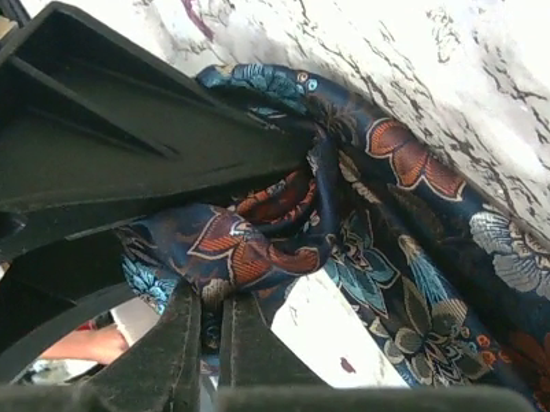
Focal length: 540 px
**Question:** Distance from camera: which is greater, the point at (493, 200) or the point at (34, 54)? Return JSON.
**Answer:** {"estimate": "point at (34, 54)"}

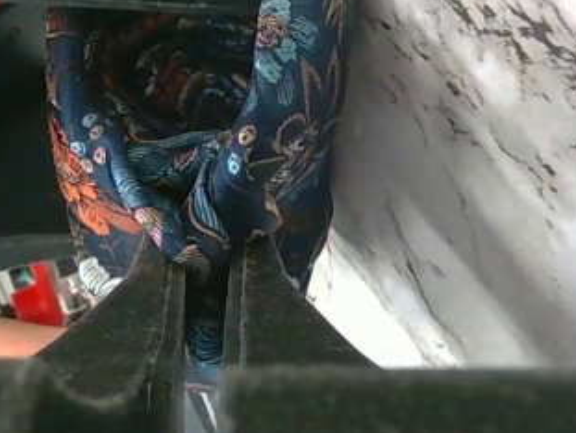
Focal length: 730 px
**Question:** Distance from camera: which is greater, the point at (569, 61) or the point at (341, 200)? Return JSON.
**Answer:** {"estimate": "point at (341, 200)"}

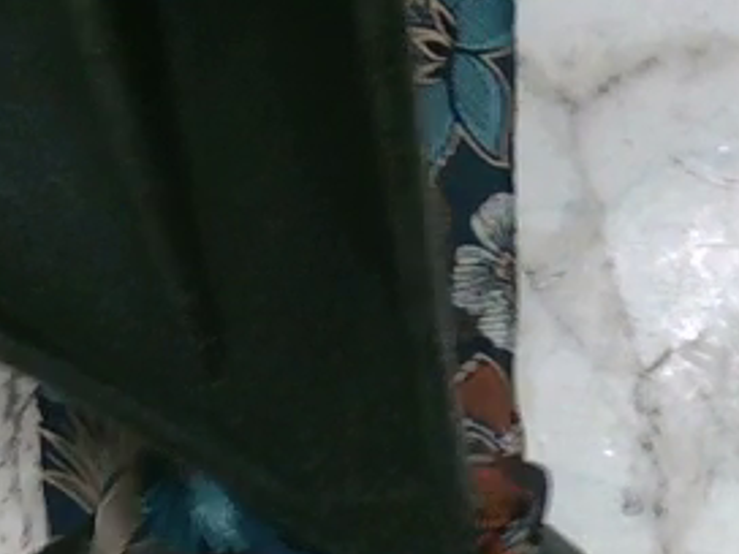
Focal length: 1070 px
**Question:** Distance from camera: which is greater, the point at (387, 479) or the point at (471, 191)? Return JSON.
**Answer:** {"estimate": "point at (471, 191)"}

